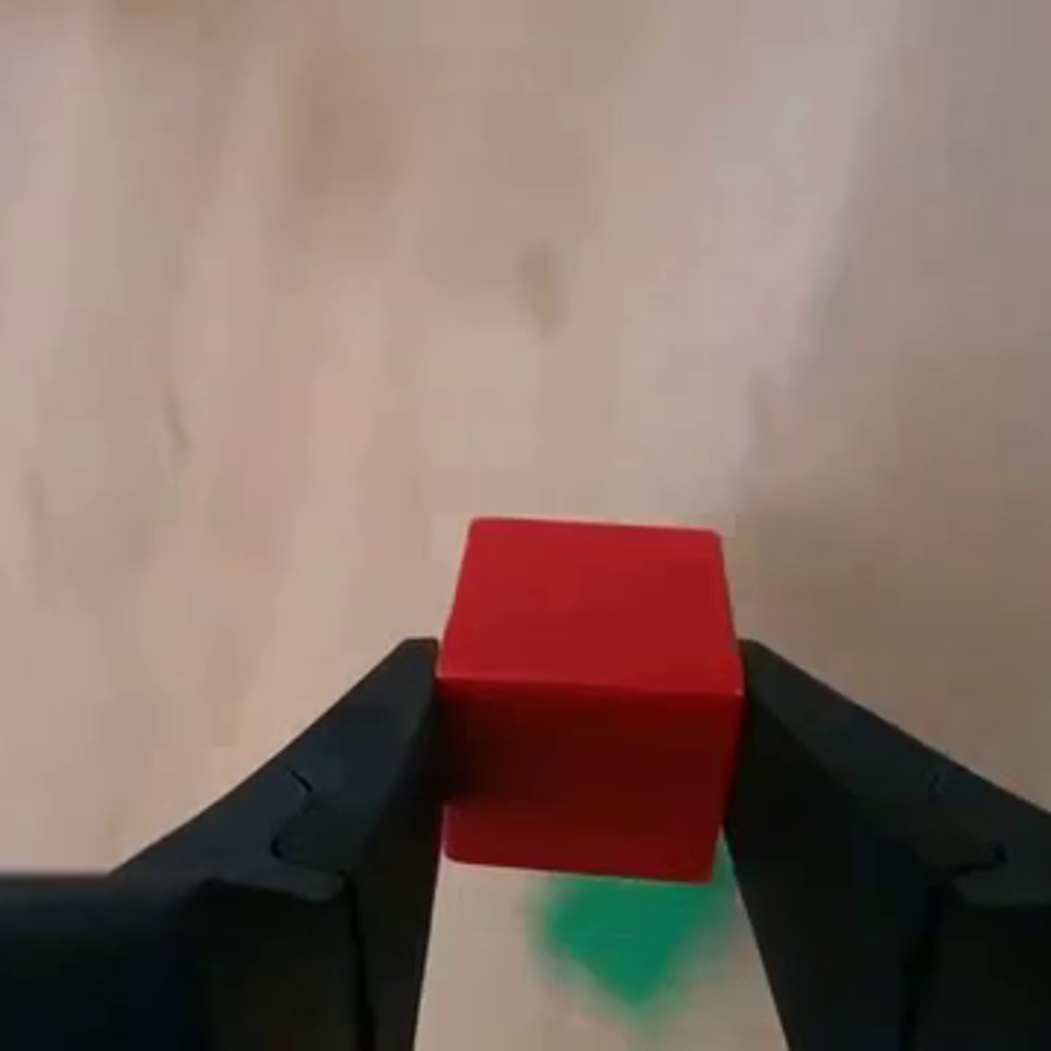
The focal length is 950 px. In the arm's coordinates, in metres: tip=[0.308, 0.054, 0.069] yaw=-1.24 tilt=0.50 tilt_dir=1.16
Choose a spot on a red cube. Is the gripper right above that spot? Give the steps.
Red cube: pixel (588, 696)
Going straight down, the gripper lands at: (574, 699)
Gap right in the picture ~ 0.008 m
Gap up in the picture ~ 0.004 m
Picture right, in the arm's axes = (cos(yaw), sin(yaw)) = (cos(-1.24), sin(-1.24)) = (0.325, -0.946)
Picture up, in the arm's axes = (-sin(yaw), cos(yaw)) = (0.946, 0.325)
Move = gap right * picture right + gap up * picture up = 0.008 * (0.325, -0.946) + 0.004 * (0.946, 0.325) = (0.006, -0.006) m
New position = tip + move = (0.308, 0.054) + (0.006, -0.006) = (0.314, 0.048) m
Distance to move = sqrt(0.006**2 + (-0.006)**2) = 0.008 m
Lined up (within 0.02 m)? 0.008 < 0.02, so yes
